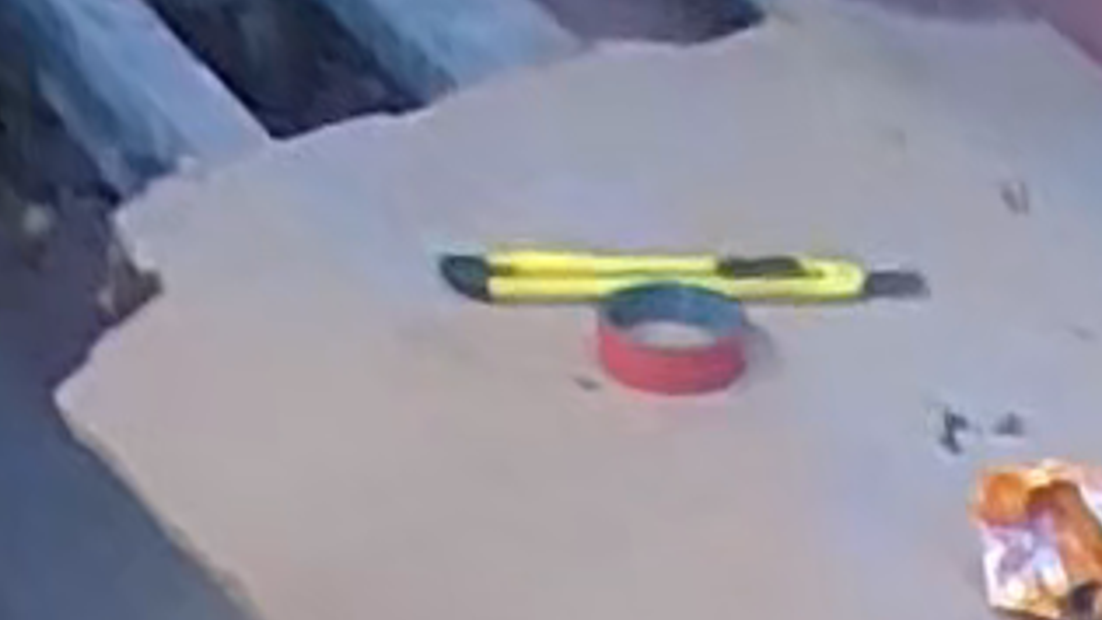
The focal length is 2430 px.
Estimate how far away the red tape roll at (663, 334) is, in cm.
71.4
